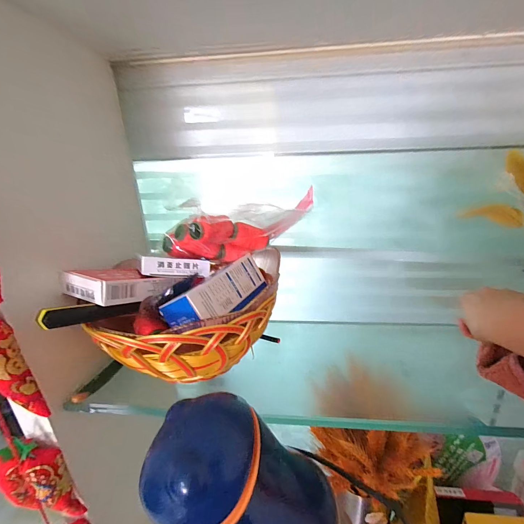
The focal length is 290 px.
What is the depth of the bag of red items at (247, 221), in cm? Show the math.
Edge pixels: (162, 242), (313, 205)
Real span ≈ 18.7 cm
Apparent span = √((313 - 162)² + (242 - 205)²) = 155 px
Distance from the camera = focal length · real span / apparent span = 290 · 18.7 / 155 = 35.0 cm
